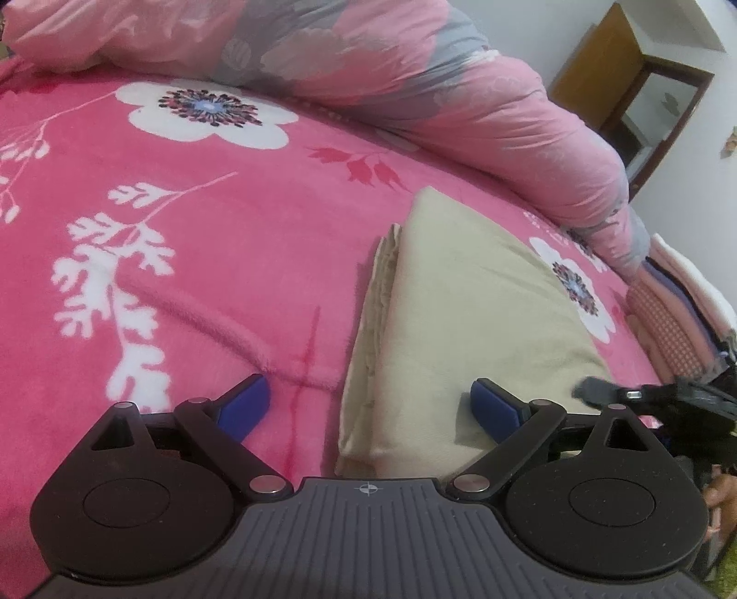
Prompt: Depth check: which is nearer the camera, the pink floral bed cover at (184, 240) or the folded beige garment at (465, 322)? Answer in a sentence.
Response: The nearer to the camera, of the pink floral bed cover at (184, 240) and the folded beige garment at (465, 322), is the folded beige garment.

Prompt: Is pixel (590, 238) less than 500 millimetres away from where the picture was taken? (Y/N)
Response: N.

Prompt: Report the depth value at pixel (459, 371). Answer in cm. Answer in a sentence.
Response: Relative to the camera, pixel (459, 371) sits at a depth of 14 centimetres.

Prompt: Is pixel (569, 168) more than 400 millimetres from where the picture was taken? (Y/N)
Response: Y.

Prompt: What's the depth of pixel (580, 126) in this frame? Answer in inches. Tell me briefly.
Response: The depth of pixel (580, 126) is 23 inches.

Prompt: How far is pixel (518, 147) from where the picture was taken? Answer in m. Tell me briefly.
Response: The distance from the camera to pixel (518, 147) is 0.55 metres.

